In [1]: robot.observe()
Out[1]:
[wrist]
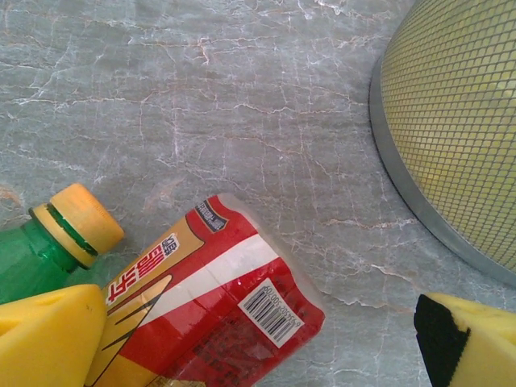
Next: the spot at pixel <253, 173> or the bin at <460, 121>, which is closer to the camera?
the bin at <460, 121>
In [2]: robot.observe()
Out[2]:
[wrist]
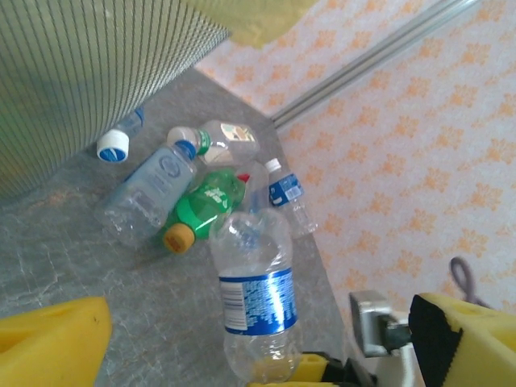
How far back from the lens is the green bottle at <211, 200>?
roughly 38.0 cm
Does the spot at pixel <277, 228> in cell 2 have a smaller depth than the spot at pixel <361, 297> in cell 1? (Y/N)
N
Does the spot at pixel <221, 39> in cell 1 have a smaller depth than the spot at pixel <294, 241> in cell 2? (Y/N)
Y
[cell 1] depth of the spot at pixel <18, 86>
roughly 17.4 cm
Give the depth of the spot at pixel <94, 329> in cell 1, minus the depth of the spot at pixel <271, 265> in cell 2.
-13.3 cm
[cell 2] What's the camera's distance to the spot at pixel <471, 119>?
roughly 65.2 cm
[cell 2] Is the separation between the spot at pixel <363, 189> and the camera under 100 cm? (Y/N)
Y
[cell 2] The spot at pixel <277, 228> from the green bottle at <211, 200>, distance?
roughly 16.0 cm
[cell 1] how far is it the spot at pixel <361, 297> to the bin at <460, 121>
roughly 9.6 cm
